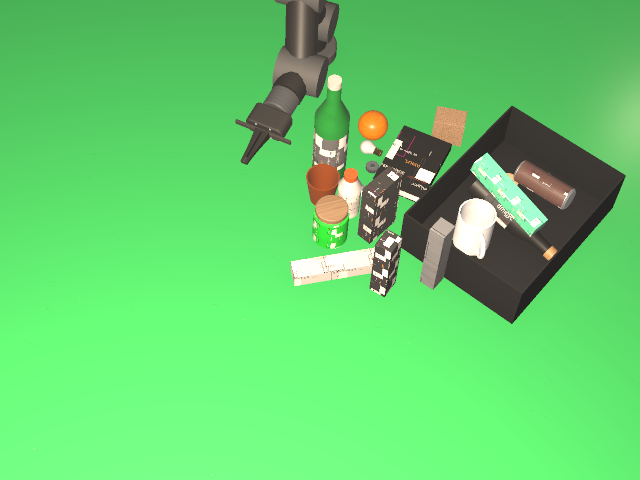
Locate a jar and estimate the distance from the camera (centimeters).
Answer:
(330, 222), 248.6 centimeters

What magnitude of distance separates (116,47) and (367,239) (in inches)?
32.21

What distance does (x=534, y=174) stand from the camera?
8.560ft

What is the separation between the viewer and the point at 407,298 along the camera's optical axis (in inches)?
98.67

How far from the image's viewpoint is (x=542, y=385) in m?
2.40

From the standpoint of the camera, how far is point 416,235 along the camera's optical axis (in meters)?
2.50

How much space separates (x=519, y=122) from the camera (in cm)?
267.8

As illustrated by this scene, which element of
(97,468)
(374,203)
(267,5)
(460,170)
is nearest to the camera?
(97,468)

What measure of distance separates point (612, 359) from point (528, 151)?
1.789 feet

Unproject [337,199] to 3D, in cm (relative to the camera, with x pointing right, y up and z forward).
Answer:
(3.7, 8.6, 251.3)

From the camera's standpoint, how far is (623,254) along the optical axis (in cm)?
259.1

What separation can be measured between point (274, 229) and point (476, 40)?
76.1 cm

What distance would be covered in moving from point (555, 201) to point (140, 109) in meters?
0.98

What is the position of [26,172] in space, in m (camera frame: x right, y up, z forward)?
(-0.658, 0.151, 2.656)

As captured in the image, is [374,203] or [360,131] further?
[360,131]

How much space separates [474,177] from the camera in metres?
2.69

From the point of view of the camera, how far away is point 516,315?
2.46m

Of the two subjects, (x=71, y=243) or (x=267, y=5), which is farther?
(x=267, y=5)
